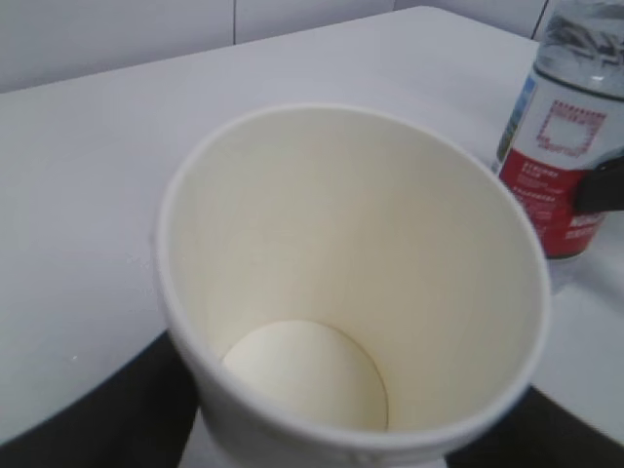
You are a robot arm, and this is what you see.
how far to the bottle from the fingertips
Measure in meters.
0.144 meters
how far to the cup from the fingertips
Measure in meters.
0.034 meters
